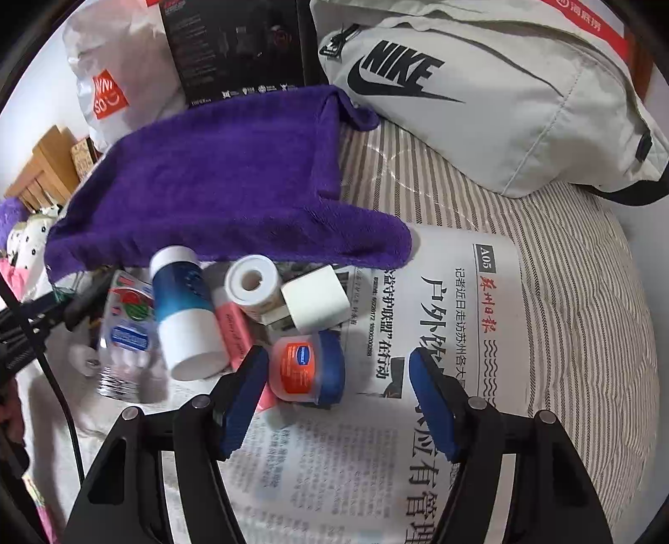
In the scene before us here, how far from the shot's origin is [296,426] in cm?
11.3

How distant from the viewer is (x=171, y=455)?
0.098 m

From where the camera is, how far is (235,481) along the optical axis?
0.093 meters

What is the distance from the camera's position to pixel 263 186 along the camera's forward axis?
0.645 ft

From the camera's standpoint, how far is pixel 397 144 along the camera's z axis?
23.1 centimetres

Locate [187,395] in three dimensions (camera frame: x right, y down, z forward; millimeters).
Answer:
(-87, 71, 121)

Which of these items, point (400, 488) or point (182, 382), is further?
point (182, 382)

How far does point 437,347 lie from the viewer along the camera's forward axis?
12.8cm

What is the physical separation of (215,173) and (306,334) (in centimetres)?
18.3

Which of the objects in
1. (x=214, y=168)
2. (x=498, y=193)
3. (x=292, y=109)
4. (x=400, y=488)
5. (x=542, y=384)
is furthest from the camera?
(x=292, y=109)

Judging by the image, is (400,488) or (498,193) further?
(498,193)

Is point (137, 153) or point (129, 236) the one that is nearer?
point (129, 236)

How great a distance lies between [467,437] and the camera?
57mm

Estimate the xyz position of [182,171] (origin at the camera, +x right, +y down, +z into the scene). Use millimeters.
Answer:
(-160, -107, 223)

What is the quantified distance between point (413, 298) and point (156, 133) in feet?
1.232

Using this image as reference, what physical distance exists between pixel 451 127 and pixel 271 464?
0.268m

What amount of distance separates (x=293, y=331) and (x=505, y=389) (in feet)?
0.418

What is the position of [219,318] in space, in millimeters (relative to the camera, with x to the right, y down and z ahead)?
(-65, 26, 134)

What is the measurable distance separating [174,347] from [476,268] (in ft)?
0.574

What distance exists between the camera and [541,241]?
16.6 centimetres

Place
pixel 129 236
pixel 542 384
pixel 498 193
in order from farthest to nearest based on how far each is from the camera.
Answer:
pixel 498 193
pixel 129 236
pixel 542 384

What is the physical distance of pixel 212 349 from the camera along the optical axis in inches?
4.36

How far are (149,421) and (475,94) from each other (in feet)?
0.864
